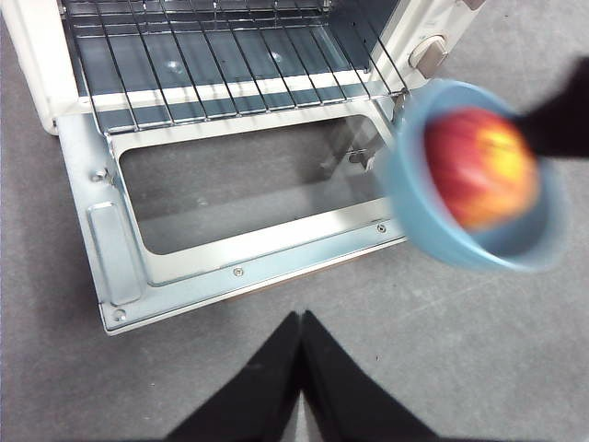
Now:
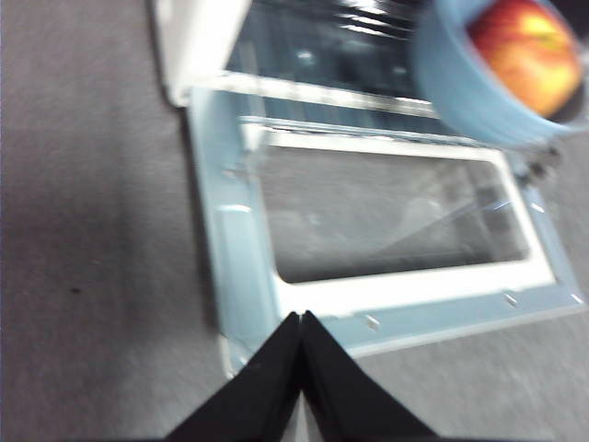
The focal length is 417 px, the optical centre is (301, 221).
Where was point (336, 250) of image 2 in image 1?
[226, 221]
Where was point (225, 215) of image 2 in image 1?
[92, 213]
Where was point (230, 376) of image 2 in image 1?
[115, 334]
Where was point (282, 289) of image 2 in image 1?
[151, 259]
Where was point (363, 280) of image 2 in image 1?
[229, 238]
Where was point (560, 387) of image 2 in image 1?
[467, 295]
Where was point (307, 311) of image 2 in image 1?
on the gripper
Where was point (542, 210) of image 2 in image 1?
hidden
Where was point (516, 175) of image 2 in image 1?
[390, 120]
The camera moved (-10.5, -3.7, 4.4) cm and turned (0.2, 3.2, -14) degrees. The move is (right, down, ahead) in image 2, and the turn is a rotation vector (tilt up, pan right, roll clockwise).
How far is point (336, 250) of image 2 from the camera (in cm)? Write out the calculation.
In image 1: (226, 221)
Lens distortion: small
With the camera's turn undone = (226, 221) rotated by (-0.2, -3.2, 14) degrees = (204, 201)
Disparity in x = 204 - 336 = -132 px
Pixels from centre = 204 - 301 = -97 px
Depth = (focal length * move right - pixels from centre * move ahead) / disparity = (417 * (-10.5) - (-97) * 4.4) / (-132) = (-4378.5 - (-426.8)) / (-132) = -3951.7 / (-132) = 29.9 cm
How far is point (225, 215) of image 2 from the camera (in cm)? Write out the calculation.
In image 1: (92, 213)
Lens distortion: small
With the camera's turn undone = (92, 213) rotated by (-0.2, -3.2, 14) degrees = (71, 160)
Disparity in x = 71 - 225 = -154 px
Pixels from centre = 71 - 301 = -230 px
Depth = (focal length * move right - pixels from centre * move ahead) / disparity = (417 * (-10.5) - (-230) * 4.4) / (-154) = (-4378.5 - (-1012)) / (-154) = -3366.5 / (-154) = 21.9 cm
